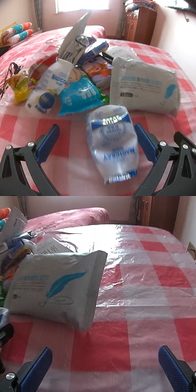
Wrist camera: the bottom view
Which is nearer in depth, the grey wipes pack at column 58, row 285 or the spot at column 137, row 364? spot at column 137, row 364
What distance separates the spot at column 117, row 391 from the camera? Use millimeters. 84
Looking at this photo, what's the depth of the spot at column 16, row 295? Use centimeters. 14.0
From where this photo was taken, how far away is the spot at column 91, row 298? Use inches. 4.6
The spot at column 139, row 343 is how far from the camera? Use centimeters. 11.3
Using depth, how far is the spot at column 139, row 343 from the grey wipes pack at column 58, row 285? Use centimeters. 9.7
